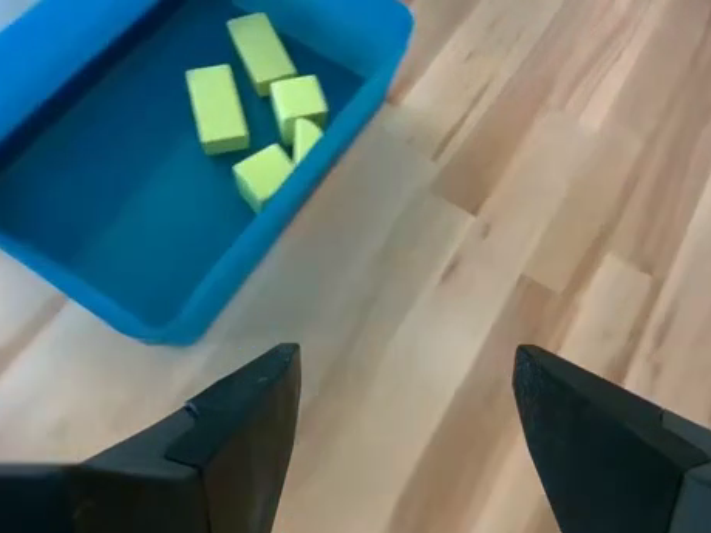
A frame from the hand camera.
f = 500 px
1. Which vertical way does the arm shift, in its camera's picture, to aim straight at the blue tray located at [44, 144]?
Up.
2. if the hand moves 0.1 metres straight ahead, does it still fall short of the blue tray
Yes.
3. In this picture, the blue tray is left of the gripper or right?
Left.
